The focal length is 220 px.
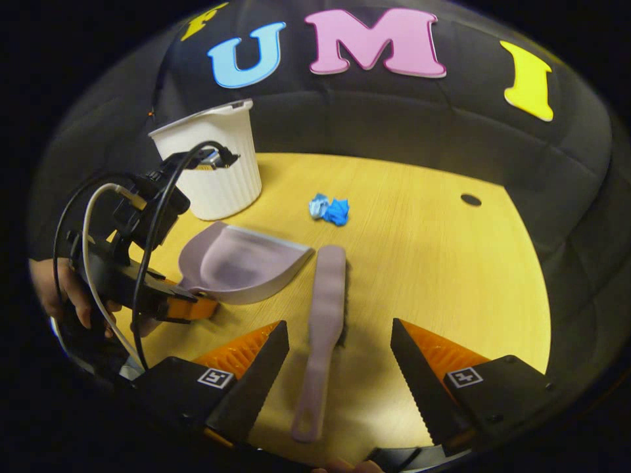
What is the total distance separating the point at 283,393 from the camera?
184 millimetres

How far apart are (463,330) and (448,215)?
0.926 ft

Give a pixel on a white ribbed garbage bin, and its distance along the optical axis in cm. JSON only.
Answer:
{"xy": [229, 191], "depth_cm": 41.1}

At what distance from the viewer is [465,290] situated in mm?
256

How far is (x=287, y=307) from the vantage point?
27.5 cm

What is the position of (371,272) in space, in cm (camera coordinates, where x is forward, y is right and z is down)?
(30.8, 8.4, 6.3)

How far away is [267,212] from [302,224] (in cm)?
9.2

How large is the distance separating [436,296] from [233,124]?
46.6cm

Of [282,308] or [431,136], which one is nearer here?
[282,308]

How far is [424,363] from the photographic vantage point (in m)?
0.081

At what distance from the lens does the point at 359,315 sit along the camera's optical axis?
10.17 inches

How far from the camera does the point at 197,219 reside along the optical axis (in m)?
0.453

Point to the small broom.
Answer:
(325, 309)

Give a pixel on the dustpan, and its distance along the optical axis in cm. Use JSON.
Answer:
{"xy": [240, 267], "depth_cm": 33.6}

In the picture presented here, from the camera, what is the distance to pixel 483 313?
221 mm

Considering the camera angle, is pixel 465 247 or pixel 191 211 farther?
pixel 191 211

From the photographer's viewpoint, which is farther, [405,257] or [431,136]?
[431,136]

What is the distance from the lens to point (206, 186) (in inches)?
14.93

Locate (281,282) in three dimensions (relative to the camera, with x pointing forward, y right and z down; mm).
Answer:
(282, -48, 71)

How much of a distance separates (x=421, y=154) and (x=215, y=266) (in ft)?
1.996
